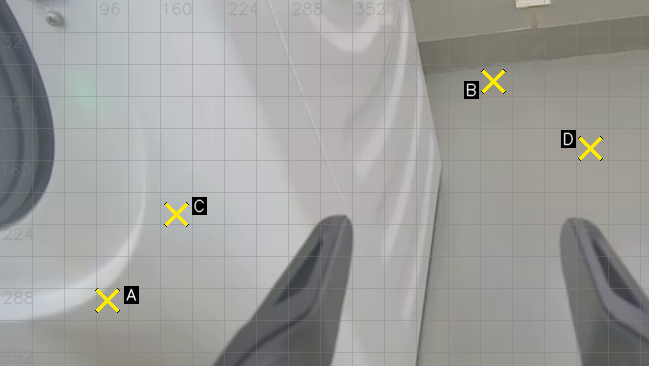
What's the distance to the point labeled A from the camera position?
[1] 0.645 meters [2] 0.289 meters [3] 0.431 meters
3
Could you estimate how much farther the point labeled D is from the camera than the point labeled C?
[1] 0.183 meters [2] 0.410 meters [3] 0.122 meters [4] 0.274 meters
2
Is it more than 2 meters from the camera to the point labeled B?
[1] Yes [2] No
2
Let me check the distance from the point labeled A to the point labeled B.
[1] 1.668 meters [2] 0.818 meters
2
